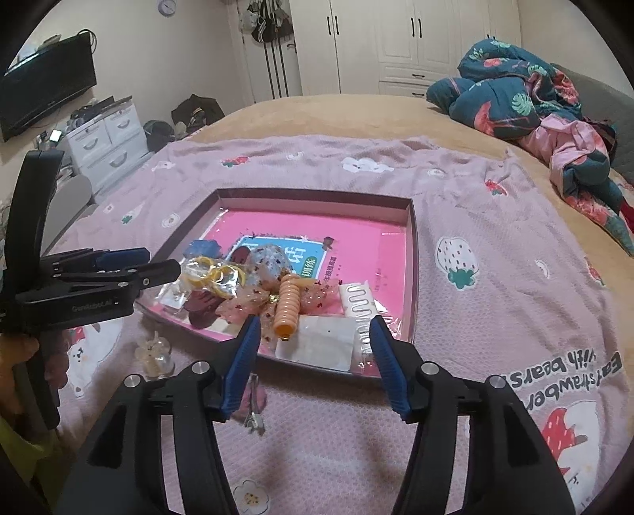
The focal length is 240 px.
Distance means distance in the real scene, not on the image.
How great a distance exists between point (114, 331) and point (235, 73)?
3.40 m

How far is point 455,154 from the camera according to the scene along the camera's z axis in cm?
45.0

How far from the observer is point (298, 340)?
181mm

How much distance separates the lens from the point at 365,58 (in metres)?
1.70

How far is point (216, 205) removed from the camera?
0.37 metres

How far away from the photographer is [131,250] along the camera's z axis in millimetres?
190

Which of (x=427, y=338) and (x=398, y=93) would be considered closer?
(x=427, y=338)

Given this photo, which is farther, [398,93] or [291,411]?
[398,93]

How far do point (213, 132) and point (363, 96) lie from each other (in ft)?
2.93

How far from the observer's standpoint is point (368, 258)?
0.28 m

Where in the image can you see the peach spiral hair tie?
(288, 307)

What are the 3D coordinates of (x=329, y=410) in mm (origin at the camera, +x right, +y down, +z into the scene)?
(11, 121, 169)

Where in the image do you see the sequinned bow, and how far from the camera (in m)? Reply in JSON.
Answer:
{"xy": [254, 293], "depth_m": 0.218}

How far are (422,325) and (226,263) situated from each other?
21.3cm

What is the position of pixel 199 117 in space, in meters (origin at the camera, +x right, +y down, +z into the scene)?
(-1.013, -1.258, 1.702)

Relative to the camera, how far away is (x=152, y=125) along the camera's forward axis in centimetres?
127.0

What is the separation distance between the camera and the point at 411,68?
165.5 cm

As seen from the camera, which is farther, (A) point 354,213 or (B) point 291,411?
(A) point 354,213

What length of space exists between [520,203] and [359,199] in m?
0.31
